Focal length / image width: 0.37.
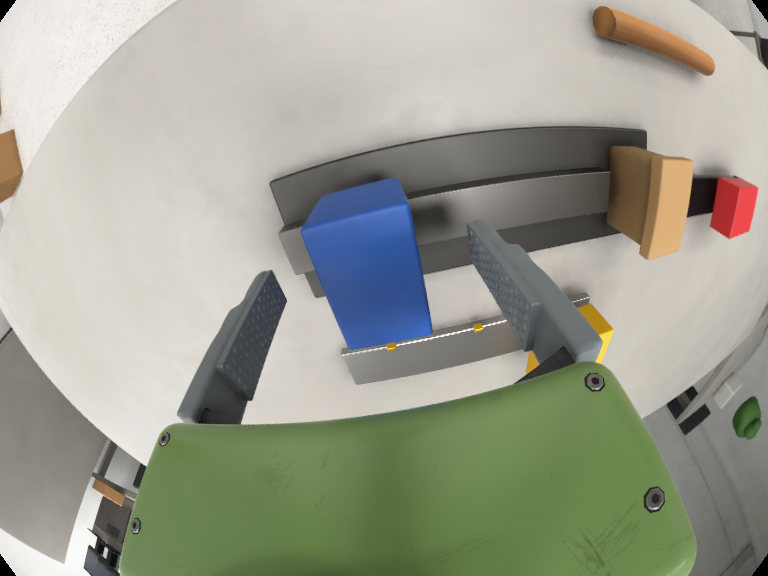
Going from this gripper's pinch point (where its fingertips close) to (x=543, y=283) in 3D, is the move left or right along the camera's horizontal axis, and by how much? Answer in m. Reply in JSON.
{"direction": "right", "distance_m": 0.059}

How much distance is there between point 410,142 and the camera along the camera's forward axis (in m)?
0.163

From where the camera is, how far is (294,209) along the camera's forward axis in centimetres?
18.3

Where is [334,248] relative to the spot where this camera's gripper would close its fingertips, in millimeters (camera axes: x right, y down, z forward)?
(-13, -3, -34)

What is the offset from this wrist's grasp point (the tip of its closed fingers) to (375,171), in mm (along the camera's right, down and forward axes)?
(2, -63, 26)

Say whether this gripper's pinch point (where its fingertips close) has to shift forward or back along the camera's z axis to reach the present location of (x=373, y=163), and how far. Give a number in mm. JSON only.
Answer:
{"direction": "forward", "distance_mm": 23}

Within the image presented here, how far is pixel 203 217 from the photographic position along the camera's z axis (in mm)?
188

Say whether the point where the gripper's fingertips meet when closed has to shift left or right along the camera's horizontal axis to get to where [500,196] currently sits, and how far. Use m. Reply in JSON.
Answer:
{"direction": "right", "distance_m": 0.083}

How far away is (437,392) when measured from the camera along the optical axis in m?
0.315

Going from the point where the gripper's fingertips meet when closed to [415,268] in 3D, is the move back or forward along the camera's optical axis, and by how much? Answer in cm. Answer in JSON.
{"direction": "back", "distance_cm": 2.7}

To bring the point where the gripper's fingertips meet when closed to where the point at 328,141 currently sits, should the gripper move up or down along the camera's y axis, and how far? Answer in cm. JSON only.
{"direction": "up", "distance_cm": 8.4}

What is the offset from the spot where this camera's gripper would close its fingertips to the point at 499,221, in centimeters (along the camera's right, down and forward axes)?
(8.5, -3.2, 3.1)

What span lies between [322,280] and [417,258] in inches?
1.64

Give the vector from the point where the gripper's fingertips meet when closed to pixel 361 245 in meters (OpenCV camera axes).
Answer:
(-0.002, -0.004, -0.034)

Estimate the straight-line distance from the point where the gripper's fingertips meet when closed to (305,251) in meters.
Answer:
0.061

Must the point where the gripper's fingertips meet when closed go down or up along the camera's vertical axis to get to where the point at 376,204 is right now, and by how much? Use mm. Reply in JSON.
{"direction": "up", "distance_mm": 21}

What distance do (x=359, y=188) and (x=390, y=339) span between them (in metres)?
0.080

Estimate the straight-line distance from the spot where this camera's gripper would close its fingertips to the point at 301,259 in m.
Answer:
0.065

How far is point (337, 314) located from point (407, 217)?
2.20 inches

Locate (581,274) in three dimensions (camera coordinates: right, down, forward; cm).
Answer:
(19.5, -1.3, 23.1)
